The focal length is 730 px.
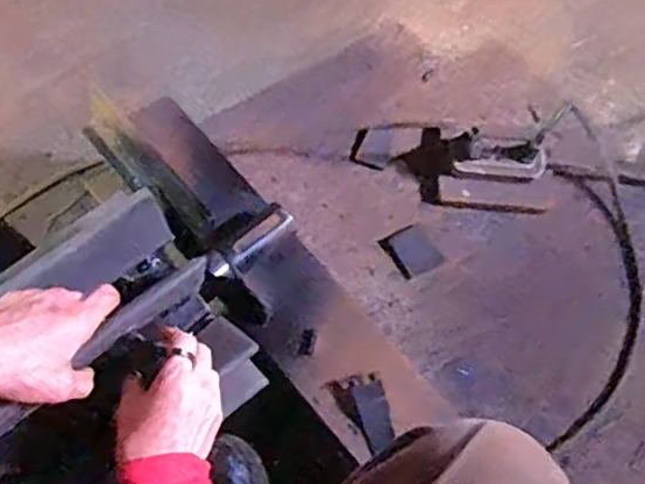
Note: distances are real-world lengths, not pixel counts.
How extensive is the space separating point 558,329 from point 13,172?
29.61 inches

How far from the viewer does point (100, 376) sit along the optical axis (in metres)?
0.621

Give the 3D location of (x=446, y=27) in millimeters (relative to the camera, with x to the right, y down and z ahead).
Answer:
(182, -316, 1155)

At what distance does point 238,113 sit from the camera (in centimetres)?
105.5

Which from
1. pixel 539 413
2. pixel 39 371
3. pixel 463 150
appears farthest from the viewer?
pixel 463 150

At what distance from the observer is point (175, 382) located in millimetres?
507

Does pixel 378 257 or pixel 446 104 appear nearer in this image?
pixel 378 257

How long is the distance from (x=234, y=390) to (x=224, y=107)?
53.5 centimetres

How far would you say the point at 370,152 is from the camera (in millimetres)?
1035

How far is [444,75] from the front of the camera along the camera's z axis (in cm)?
110.7

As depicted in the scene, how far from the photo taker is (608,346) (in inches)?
37.18

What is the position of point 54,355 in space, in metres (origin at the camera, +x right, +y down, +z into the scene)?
(-0.188, 0.079, 0.495)

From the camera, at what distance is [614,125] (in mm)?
1091

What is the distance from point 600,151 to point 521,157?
0.131m

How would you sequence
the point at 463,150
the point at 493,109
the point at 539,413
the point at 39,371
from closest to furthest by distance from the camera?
1. the point at 39,371
2. the point at 539,413
3. the point at 463,150
4. the point at 493,109

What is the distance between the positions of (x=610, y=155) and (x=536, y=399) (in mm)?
378

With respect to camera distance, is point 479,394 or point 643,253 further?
point 643,253

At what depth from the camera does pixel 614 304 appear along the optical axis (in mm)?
970

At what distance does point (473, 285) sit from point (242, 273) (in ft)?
1.299

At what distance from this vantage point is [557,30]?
1.162 metres

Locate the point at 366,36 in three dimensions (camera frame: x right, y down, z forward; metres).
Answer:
(0.062, -0.302, 1.141)

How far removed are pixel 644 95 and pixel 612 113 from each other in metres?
0.060

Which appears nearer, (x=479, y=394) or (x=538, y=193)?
(x=479, y=394)
